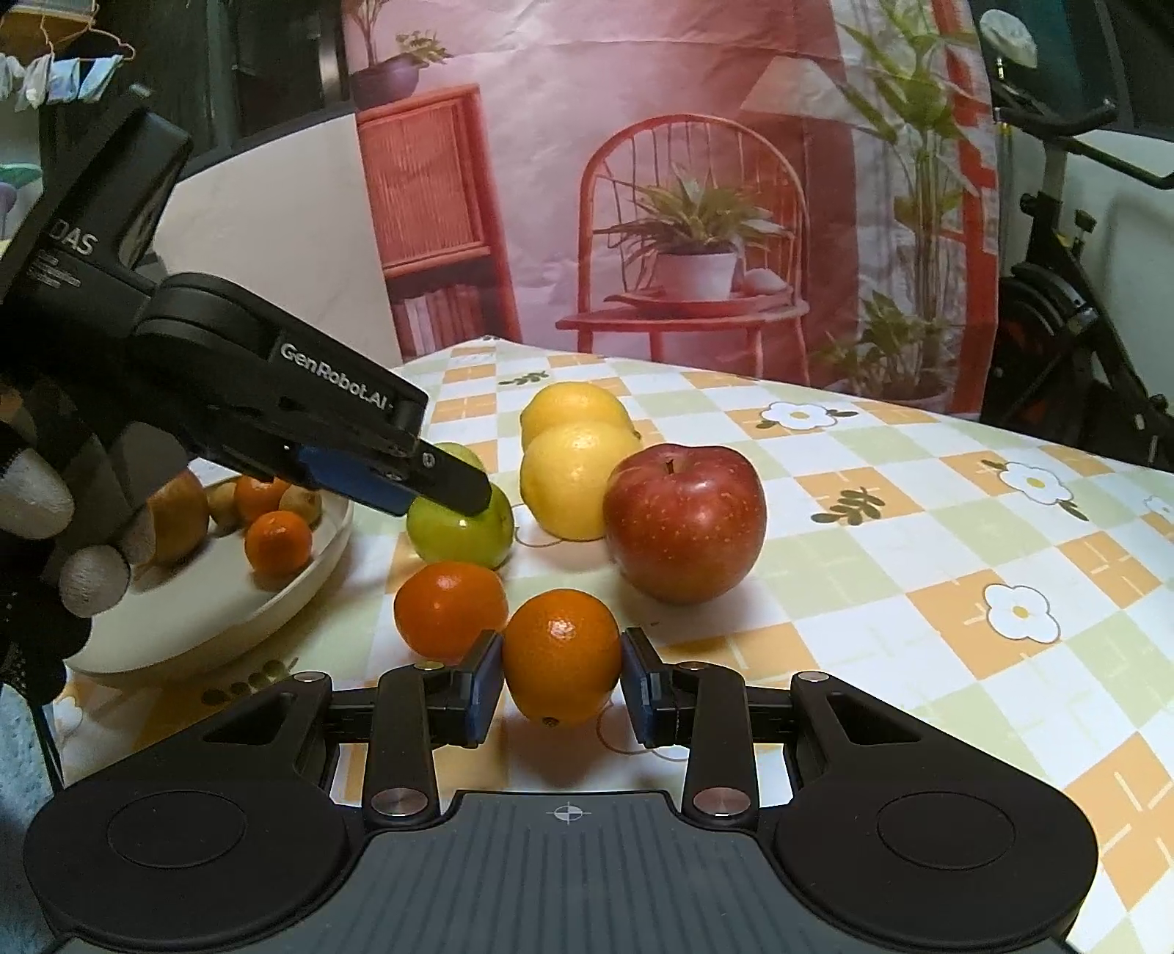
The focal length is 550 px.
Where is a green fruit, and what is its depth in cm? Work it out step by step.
Position in the image: (438, 531)
Endpoints: (410, 541), (514, 522)
Apparent span = √((514 - 410)² + (541 - 522)²) = 106 px
True span ≈ 4.7 cm
Distance = focal length · true span / apparent span = 550 · 4.7 / 106 = 24.4 cm
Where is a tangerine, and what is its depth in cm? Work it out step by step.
Position in the image: (560, 654)
Endpoints: (561, 589), (561, 725)
Apparent span = 725 - 589 = 136 px
True span ≈ 3.3 cm
Distance = focal length · true span / apparent span = 550 · 3.3 / 136 = 13.3 cm
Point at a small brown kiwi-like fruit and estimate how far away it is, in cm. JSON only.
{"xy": [221, 498], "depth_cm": 30.5}
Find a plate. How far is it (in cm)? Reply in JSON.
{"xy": [185, 621], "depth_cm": 23.7}
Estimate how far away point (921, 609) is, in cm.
18.7
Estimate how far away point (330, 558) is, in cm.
23.4
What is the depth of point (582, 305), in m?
0.885
